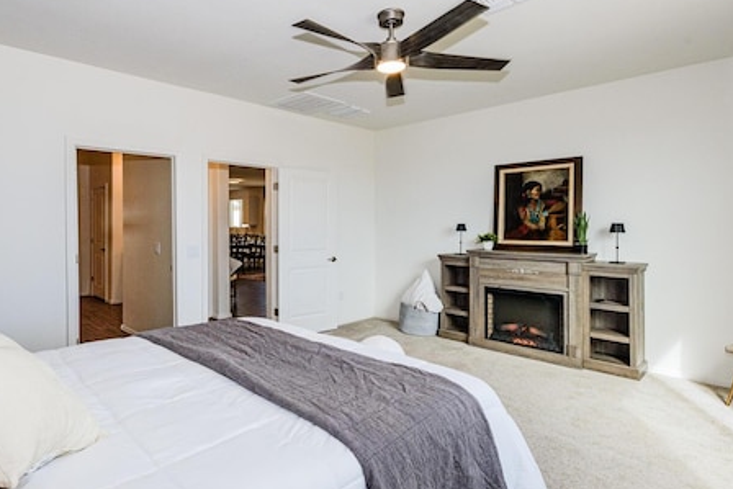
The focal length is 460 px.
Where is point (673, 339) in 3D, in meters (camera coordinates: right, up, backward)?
(2.72, -0.85, -4.11)

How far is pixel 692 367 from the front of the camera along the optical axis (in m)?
4.02

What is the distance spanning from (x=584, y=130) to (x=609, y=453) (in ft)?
10.2

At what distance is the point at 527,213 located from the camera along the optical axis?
4.93 m

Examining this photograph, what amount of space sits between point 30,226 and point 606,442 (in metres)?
4.41

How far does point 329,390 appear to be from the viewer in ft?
5.61

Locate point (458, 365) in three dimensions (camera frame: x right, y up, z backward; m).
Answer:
(0.87, -1.15, -4.30)

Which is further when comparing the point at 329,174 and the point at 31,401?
the point at 329,174

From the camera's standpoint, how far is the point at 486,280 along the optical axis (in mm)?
4952

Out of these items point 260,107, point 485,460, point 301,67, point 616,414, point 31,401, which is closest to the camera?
point 31,401

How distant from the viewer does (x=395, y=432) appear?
4.62 feet

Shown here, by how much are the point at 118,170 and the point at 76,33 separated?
3.91 meters

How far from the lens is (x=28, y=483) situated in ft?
3.55

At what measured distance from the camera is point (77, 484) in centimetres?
108

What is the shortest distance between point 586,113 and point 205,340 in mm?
4107

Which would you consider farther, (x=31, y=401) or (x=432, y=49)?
(x=432, y=49)

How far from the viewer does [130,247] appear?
5586 mm

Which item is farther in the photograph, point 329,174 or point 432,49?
point 329,174

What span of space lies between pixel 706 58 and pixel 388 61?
287 centimetres

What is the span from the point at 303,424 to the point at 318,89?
146 inches

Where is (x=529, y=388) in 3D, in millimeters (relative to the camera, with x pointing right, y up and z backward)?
(1321, -1179, -3723)

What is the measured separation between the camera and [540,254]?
4505 mm

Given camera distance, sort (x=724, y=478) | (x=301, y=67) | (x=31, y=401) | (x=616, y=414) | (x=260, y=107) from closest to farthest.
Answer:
(x=31, y=401) → (x=724, y=478) → (x=616, y=414) → (x=301, y=67) → (x=260, y=107)
